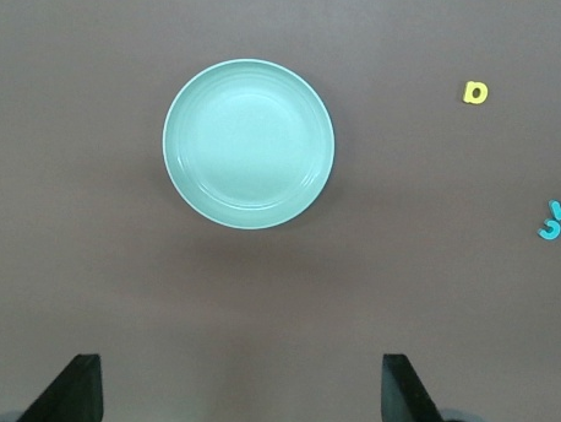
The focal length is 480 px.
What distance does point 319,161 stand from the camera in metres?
0.555

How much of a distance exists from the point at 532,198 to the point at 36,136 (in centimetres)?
61.0

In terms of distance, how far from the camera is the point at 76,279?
24.52 inches

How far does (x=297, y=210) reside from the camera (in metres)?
0.563

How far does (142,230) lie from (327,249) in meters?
0.235

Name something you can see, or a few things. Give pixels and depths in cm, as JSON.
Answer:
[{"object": "green plate", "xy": [248, 142], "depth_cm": 55.8}]

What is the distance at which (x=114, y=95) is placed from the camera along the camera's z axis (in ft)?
1.813

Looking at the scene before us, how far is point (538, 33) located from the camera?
0.524 meters

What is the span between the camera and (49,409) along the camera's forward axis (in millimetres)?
118

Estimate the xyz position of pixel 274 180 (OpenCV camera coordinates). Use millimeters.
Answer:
(-7, -37, 570)

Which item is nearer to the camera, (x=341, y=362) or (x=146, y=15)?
(x=146, y=15)

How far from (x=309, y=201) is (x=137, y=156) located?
0.216 metres

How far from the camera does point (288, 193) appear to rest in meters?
0.571

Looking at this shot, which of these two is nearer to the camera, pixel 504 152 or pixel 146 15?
pixel 146 15

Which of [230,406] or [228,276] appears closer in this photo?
[228,276]

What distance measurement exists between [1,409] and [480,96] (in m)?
0.769

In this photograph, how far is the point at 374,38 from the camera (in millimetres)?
529

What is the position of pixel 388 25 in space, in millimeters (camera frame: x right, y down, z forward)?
(122, -209, 524)
